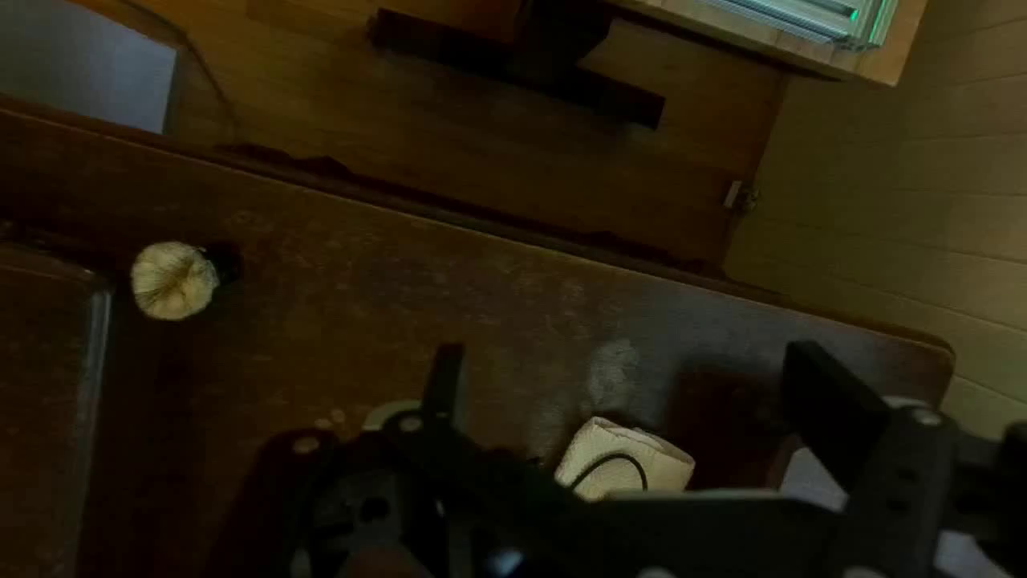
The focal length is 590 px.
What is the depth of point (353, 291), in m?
0.53
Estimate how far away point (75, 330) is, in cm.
39.4
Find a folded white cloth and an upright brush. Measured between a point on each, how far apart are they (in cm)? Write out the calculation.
Folded white cloth: pixel (620, 474), depth: about 59.0 cm
Upright brush: pixel (175, 281), depth: about 42.0 cm
Offset in the image plane: about 39.7 cm
Depth offset = 59.0 - 42.0 = 17.0 cm
Distance = sqrt(offset in the image plane^2 + depth offset^2) = sqrt(39.7^2 + 17.0^2) = 43.2 cm
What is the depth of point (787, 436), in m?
0.49
